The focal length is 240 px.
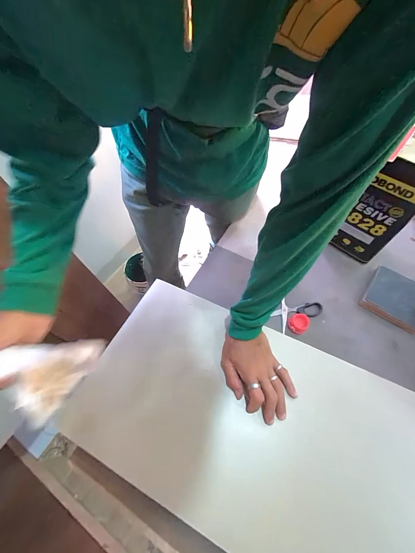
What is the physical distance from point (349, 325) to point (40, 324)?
542 mm

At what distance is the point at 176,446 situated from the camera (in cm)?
37.1

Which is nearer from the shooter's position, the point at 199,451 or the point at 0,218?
the point at 199,451

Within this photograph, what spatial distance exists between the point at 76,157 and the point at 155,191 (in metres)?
0.177

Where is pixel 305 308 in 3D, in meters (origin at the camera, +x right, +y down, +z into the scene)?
(0.210, 0.068, 0.510)

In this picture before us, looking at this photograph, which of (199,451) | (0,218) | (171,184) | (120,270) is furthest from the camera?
(120,270)

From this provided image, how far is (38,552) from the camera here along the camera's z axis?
72.9 centimetres

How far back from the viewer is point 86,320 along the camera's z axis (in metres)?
0.737

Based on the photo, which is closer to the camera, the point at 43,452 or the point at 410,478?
the point at 410,478

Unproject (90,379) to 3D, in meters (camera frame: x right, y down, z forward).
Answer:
(-0.209, 0.184, 0.427)

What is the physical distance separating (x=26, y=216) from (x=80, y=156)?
0.109m

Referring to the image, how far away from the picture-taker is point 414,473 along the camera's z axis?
368 mm

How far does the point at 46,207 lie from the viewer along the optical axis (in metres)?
0.317

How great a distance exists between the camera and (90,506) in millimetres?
785

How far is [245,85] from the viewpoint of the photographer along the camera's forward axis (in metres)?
0.233

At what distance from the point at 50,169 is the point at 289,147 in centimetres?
73.3

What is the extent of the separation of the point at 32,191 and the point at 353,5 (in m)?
0.360

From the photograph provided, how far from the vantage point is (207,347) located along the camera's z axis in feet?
1.484

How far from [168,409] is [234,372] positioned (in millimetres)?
128

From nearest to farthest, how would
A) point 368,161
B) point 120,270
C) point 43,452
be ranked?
point 368,161 < point 43,452 < point 120,270

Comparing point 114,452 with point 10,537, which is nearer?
point 114,452

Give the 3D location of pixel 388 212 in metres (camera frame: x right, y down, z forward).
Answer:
(0.333, -0.117, 0.439)

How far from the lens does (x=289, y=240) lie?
28.9 cm
